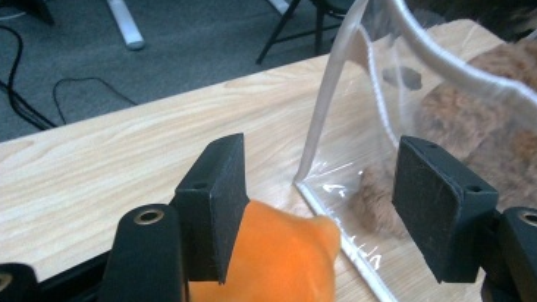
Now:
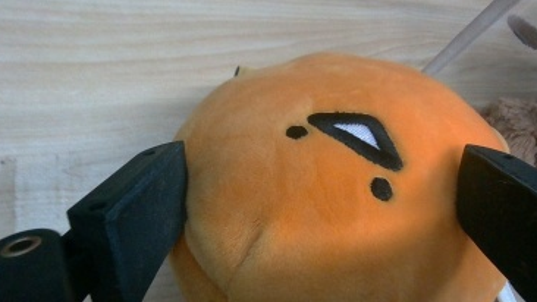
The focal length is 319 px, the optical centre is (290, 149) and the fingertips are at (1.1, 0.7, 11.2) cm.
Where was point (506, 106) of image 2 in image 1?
[370, 174]
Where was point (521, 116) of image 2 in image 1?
[379, 180]
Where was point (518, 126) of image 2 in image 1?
[378, 190]
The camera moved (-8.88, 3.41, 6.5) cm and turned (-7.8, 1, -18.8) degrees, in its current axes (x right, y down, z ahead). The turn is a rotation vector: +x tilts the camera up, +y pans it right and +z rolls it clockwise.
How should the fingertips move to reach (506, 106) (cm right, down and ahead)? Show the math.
Match in image 1: (370, 174)
Lens distortion: small
Corrected for the turn = (370, 174) rotated by (7.8, -1, 18.8) degrees = (359, 155)
Disparity in x = 359 - 506 = -147 px
Pixels from centre = 359 - 290 = 69 px
Depth = (focal length * move right - pixels from centre * move ahead) / disparity = (319 * (-8.88) - 69 * 6.5) / (-147) = (-2832.72 - 448.5) / (-147) = -3281.22 / (-147) = 22.3 cm
Right of the camera ≈ 15.3 cm
Down from the camera ≈ -3.1 cm
Offset = (right, down, depth) - fingertips = (15.3, -3.1, 22.3) - (1.1, 0.7, 11.2) = (14.2, -3.8, 11.1) cm
Would closing now pinch that exact spot? no
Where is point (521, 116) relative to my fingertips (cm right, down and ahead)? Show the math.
Match in image 1: (379, 180)
Lens distortion: small
Corrected for the turn = (379, 180) rotated by (7.8, -1, 18.8) degrees = (365, 163)
Disparity in x = 365 - 521 = -156 px
Pixels from centre = 365 - 290 = 75 px
Depth = (focal length * move right - pixels from centre * move ahead) / disparity = (319 * (-8.88) - 75 * 6.5) / (-156) = (-2832.72 - 487.5) / (-156) = -3320.22 / (-156) = 21.3 cm
Right of the camera ≈ 15.6 cm
Down from the camera ≈ -2.2 cm
Offset = (right, down, depth) - fingertips = (15.6, -2.2, 21.3) - (1.1, 0.7, 11.2) = (14.5, -2.9, 10.1) cm
Would closing now pinch that exact spot? no
